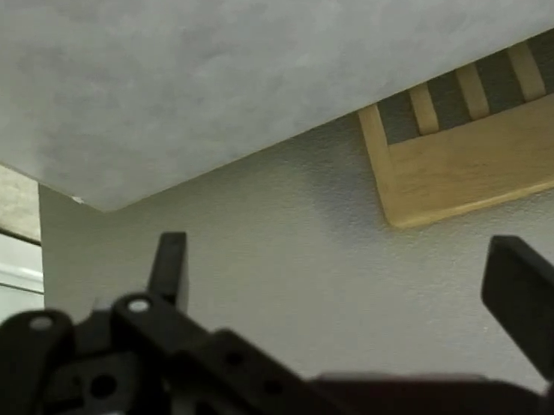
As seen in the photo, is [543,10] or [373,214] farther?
[373,214]

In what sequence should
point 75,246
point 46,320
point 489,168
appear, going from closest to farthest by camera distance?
1. point 46,320
2. point 489,168
3. point 75,246

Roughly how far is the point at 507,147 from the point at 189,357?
0.649m

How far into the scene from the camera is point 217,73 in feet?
1.842

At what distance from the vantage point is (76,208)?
989 mm

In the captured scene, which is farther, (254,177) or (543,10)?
(254,177)

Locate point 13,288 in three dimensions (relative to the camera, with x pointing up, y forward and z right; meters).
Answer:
(-0.366, 2.406, -1.186)

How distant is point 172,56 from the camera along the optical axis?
0.522m

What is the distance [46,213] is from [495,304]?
99.3cm

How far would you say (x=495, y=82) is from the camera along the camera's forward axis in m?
0.689

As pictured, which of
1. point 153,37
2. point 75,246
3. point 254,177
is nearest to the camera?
point 153,37

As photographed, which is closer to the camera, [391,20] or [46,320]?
[46,320]

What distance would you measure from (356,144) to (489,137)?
185 millimetres

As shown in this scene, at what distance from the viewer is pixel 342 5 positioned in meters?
0.513

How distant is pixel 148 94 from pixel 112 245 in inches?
17.13

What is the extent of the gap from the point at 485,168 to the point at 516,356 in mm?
219

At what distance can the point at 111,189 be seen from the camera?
2.440 ft

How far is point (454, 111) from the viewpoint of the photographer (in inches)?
27.41

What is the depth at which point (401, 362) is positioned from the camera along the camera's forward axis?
0.708 m

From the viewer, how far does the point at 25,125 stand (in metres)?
0.566

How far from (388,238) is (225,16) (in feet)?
1.277

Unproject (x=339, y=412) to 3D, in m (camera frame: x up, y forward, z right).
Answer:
(-0.029, 0.078, 0.009)

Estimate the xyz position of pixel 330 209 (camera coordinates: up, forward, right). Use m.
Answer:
(-0.002, 0.791, 0.075)
